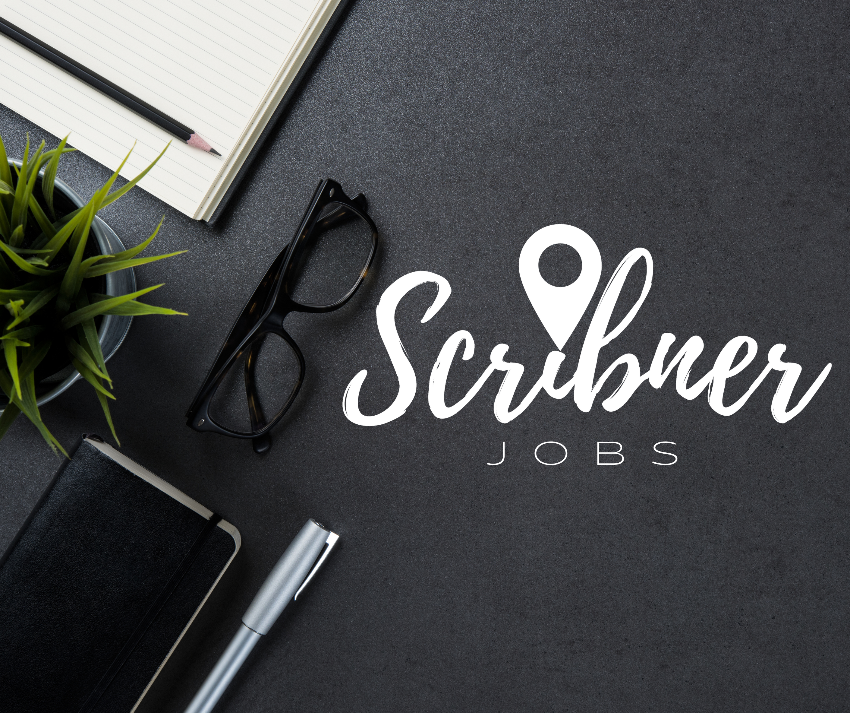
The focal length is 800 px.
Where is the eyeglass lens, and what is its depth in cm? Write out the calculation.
Pixel: (332, 257)
Edge pixels: (307, 304), (354, 212)
Size in the image = √((354 − 307)² + (304 − 212)²) = 103 px
Actual size ≈ 5.3 cm
Distance = focal length × actual size ÷ size in the image = 800 × 5.3 ÷ 103 = 41.2 cm
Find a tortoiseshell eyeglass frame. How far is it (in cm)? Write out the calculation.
Pixel: (273, 316)
Edge pixels: (214, 431), (342, 189)
Size in the image = √((342 − 214)² + (431 − 189)²) = 274 px
Actual size ≈ 13.4 cm
Distance = focal length × actual size ÷ size in the image = 800 × 13.4 ÷ 274 = 39.1 cm
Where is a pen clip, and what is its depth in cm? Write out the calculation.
Pixel: (319, 562)
Edge pixels: (294, 600), (336, 533)
Size in the image = √((336 − 294)² + (600 − 533)²) = 79 px
Actual size ≈ 3.9 cm
Distance = focal length × actual size ÷ size in the image = 800 × 3.9 ÷ 79 = 39.5 cm
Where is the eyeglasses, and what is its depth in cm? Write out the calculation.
Pixel: (278, 296)
Edge pixels: (219, 431), (360, 194)
Size in the image = √((360 − 219)² + (431 − 194)²) = 276 px
Actual size ≈ 14.1 cm
Distance = focal length × actual size ÷ size in the image = 800 × 14.1 ÷ 276 = 40.9 cm
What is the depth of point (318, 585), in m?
0.411
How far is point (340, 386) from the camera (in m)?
0.409
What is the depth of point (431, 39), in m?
0.406
